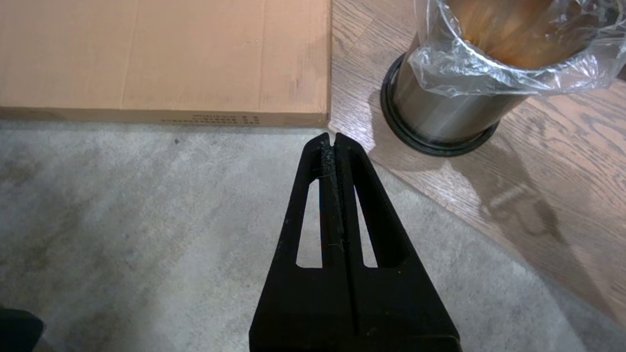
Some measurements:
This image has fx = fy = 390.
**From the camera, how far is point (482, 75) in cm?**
around 45 centimetres

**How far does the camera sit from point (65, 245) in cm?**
around 71 centimetres

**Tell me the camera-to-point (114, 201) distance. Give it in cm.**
around 72 centimetres

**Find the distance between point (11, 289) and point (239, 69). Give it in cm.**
around 58 centimetres

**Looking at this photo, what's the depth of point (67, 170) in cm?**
around 73 centimetres

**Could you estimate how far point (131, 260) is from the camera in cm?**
around 70 centimetres

